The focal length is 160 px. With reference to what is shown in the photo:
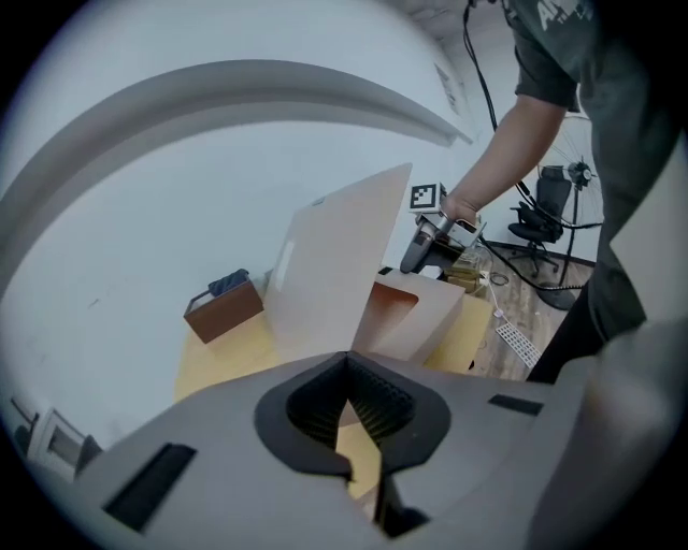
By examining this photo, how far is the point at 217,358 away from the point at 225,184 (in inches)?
19.63

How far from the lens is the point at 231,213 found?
0.443 meters

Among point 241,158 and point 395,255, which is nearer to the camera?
point 241,158

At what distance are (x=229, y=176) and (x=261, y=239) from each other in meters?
0.235

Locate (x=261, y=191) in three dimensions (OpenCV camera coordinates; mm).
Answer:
(-282, -283, 484)

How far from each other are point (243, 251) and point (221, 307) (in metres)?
0.222

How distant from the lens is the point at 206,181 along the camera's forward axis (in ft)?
1.209

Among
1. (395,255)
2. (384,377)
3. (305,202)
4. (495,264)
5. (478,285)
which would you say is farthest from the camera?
(495,264)

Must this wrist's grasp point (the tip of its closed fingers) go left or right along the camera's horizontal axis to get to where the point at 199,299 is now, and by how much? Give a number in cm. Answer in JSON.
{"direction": "left", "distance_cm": 43.9}

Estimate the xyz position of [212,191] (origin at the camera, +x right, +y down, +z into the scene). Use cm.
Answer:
(-41.0, -25.8, 38.8)

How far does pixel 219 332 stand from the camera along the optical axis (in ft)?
1.144

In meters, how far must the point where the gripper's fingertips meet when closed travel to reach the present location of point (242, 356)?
0.307

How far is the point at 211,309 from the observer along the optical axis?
0.327 meters

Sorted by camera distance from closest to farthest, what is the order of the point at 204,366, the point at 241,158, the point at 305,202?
the point at 204,366, the point at 241,158, the point at 305,202

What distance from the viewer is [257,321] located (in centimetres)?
38.3

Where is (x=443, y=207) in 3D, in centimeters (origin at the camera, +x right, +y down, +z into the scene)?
(18.3, -12.4, 26.2)

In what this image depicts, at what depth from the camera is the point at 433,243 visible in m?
0.313

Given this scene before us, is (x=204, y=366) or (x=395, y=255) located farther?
(x=395, y=255)

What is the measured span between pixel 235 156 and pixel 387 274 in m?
0.589

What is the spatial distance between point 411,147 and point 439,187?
100.6 centimetres

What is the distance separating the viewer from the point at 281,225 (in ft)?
1.814

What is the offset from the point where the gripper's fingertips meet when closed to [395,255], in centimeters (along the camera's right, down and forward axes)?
(31.1, -17.6, 88.2)

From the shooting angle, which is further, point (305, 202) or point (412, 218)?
point (412, 218)

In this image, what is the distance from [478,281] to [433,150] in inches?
47.54

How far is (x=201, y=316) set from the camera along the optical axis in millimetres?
313

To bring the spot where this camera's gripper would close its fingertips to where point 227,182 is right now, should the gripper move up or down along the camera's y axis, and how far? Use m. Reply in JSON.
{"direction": "up", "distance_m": 0.349}

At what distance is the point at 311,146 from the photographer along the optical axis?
54.0 cm
